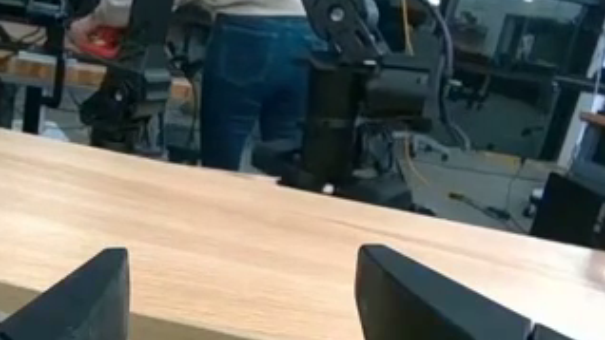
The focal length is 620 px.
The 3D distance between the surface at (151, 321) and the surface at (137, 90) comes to 518 mm.
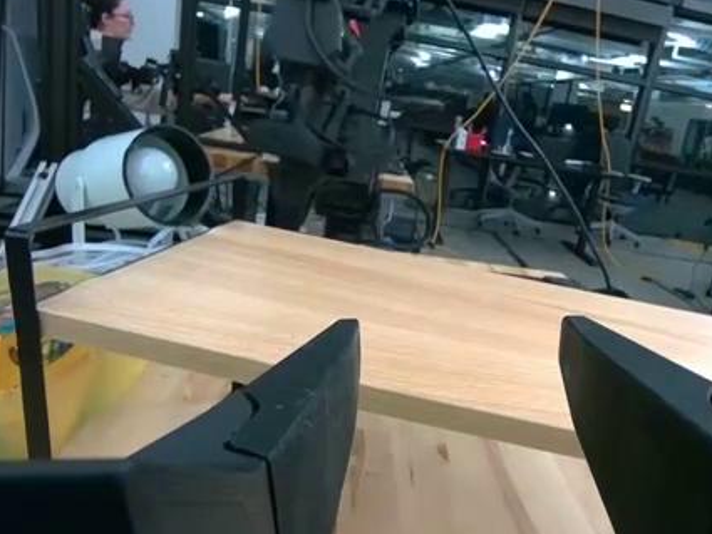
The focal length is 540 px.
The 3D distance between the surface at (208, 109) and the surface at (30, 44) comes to 1842 mm.
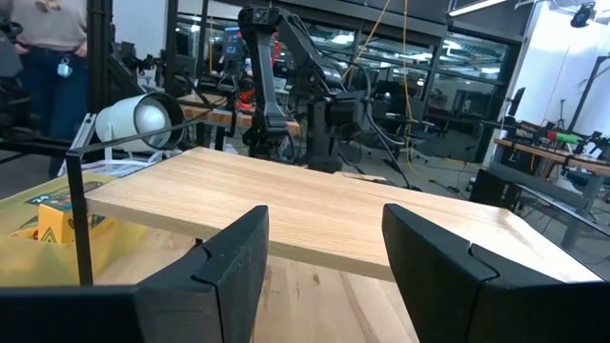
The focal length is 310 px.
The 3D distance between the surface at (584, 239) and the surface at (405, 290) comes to 3938 mm.
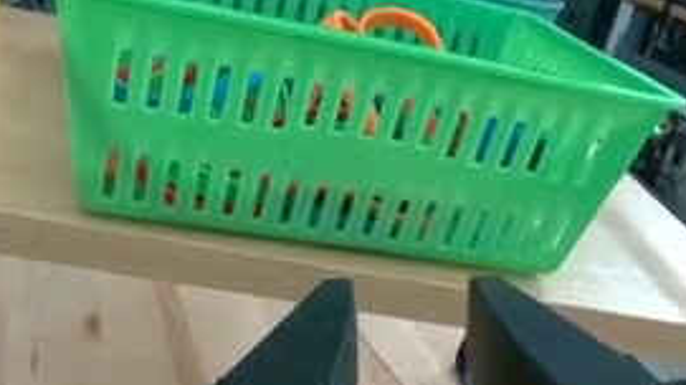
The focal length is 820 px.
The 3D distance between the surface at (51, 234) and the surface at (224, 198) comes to 42 mm.
